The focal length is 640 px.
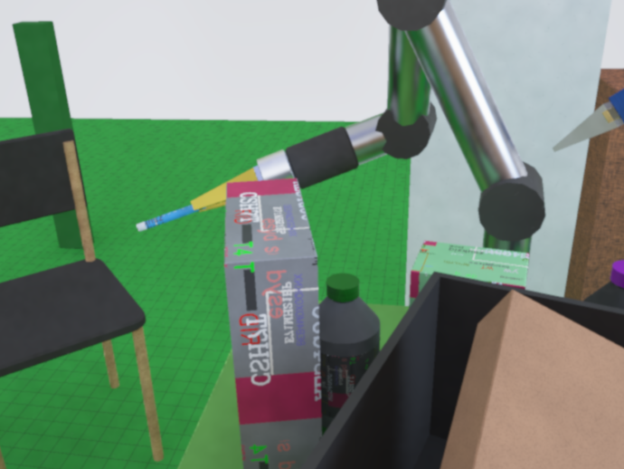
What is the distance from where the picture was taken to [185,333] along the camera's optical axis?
2.326 meters

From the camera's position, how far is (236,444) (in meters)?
0.599

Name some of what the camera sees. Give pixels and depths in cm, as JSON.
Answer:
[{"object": "pen", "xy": [166, 217], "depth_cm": 77.7}, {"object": "bottle", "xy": [344, 342], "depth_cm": 56.8}, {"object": "box", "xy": [273, 331], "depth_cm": 46.0}]

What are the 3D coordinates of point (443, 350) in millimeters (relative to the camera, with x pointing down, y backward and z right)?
(100, -557, 113)

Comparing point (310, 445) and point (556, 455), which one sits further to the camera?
point (310, 445)

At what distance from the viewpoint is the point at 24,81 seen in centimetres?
265.2

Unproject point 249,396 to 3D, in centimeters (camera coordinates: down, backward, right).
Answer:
(12.1, -48.2, -4.7)

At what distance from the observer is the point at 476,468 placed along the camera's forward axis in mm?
313

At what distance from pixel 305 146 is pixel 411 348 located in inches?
13.30

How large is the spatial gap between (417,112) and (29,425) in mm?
1686

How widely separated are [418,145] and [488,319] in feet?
1.200

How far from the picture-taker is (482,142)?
627 millimetres

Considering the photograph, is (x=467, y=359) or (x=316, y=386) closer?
(x=316, y=386)

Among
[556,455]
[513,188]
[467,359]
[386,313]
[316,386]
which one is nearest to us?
[556,455]

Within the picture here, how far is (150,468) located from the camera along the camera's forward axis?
1.743 m

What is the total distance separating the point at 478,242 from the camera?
1422 mm

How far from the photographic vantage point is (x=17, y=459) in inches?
70.12

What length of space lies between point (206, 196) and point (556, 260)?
931 mm
